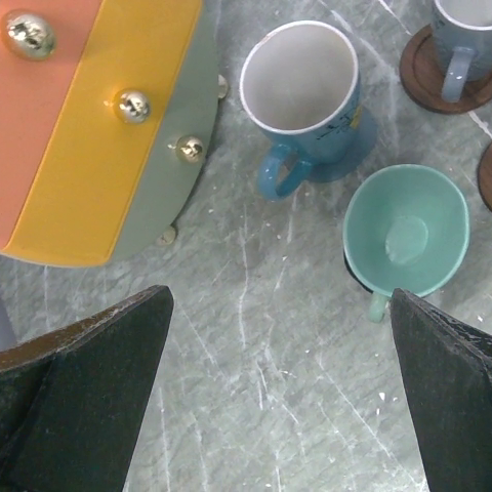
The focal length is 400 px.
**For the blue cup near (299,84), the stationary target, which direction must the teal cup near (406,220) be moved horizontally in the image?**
left

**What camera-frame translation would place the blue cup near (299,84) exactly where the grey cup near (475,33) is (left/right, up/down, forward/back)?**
right: 114mm, up: 11mm, back: 57mm

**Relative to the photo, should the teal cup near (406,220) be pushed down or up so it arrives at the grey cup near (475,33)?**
up

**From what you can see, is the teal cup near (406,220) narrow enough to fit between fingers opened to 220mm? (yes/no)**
yes

